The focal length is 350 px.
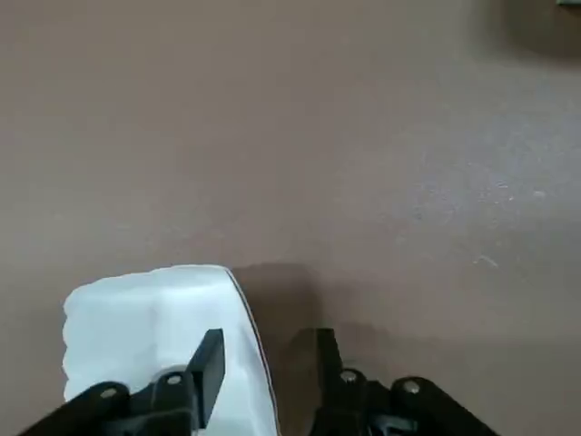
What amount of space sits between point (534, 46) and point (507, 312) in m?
0.123

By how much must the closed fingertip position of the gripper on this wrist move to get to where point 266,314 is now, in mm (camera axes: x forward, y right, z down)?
(17, -4, -8)

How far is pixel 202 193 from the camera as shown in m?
0.184

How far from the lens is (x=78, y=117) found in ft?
0.661

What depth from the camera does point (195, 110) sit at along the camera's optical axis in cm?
18.9

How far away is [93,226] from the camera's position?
0.193m

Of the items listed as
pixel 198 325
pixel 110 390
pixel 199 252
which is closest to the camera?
pixel 110 390

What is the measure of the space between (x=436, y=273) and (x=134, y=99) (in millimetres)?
183

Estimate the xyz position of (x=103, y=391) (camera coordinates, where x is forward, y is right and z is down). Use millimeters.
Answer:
(101, -54, 50)

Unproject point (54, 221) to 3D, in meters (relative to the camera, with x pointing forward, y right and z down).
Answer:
(0.198, -0.134, 0.001)

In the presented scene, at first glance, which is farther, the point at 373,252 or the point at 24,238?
the point at 24,238

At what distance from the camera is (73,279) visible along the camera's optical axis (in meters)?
0.192

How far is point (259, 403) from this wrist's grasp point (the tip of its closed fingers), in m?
0.030

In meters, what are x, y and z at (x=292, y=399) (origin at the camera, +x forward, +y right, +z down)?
(0.167, 0.001, 0.086)

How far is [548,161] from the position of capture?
157mm

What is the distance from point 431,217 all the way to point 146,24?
0.619 feet

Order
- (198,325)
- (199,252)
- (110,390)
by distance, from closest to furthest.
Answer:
(110,390), (198,325), (199,252)

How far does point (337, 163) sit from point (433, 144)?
0.151 feet

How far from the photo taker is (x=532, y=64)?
162 millimetres

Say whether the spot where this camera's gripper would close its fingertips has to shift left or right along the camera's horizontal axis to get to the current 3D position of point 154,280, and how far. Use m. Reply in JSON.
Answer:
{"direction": "left", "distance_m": 0.056}

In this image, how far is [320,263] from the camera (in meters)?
0.171

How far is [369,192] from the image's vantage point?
0.170 meters

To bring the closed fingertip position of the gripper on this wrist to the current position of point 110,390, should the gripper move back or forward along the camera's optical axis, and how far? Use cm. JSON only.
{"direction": "back", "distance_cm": 5.4}

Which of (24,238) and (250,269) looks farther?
(24,238)

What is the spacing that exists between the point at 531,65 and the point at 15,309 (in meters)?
0.296

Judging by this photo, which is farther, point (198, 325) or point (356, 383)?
point (198, 325)

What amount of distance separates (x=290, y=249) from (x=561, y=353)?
12.6 cm
